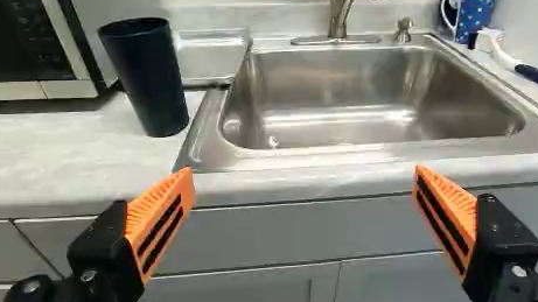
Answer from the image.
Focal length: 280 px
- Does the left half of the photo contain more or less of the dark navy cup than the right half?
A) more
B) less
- A
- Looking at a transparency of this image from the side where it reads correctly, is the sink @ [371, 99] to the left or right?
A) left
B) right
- B
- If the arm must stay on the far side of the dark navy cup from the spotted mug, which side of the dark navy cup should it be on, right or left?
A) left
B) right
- A
